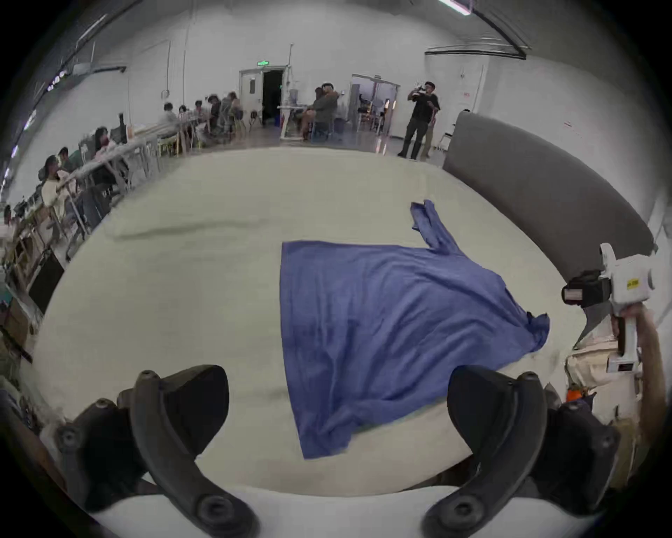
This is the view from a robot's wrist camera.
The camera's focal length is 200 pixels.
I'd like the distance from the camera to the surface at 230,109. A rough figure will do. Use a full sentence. By my estimate, the surface at 230,109 is 122 inches from the camera.
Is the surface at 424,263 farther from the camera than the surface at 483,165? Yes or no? no
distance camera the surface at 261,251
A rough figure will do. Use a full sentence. The surface at 261,251 has a depth from the camera of 16 inches.
